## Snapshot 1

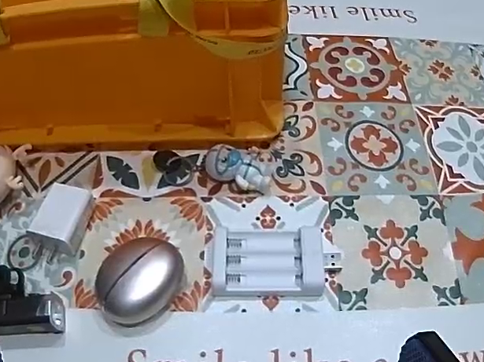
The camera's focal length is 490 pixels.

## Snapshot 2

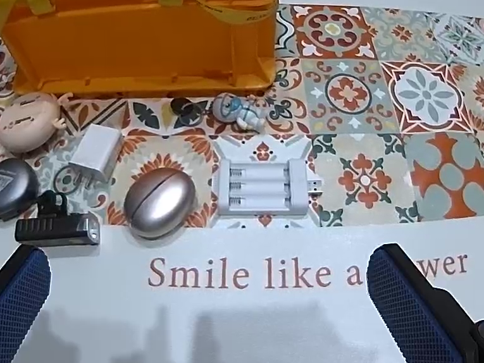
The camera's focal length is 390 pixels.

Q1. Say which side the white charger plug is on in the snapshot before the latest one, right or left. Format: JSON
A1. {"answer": "left"}

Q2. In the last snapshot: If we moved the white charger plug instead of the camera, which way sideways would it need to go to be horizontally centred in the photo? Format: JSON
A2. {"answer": "right"}

